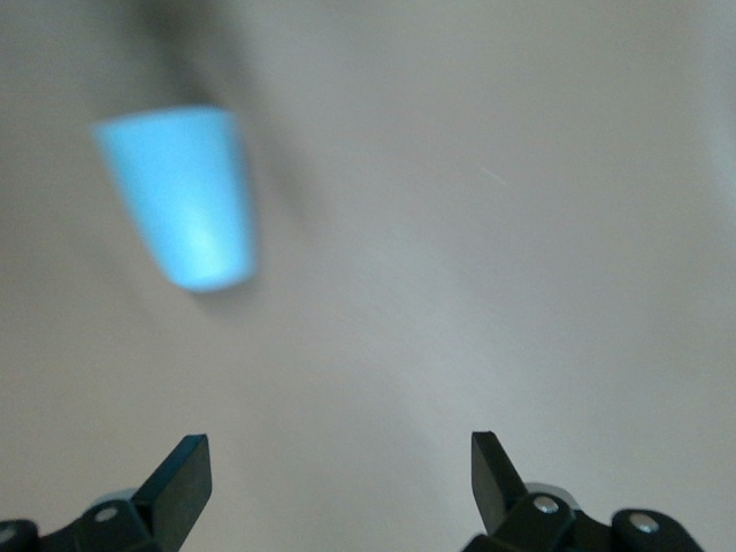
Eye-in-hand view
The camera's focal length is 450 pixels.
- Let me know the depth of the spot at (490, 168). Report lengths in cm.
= 34.5
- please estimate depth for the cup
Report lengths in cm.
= 25.5
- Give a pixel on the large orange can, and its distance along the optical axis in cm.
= No large orange can visible.
